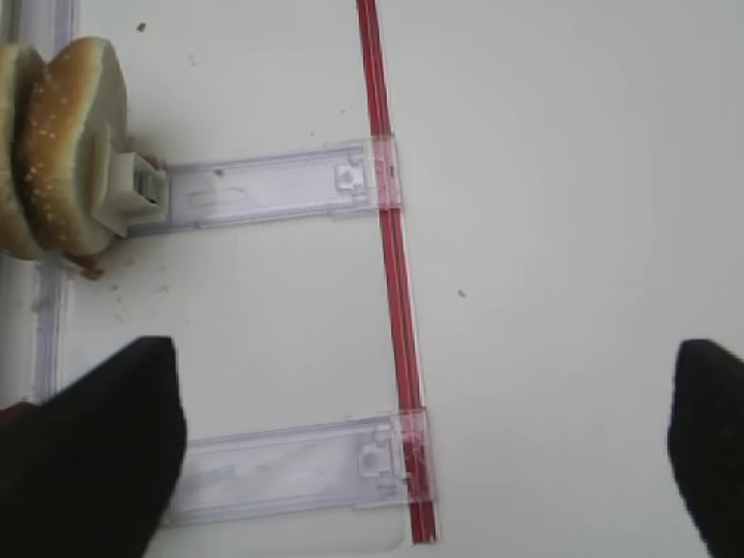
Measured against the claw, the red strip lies left.
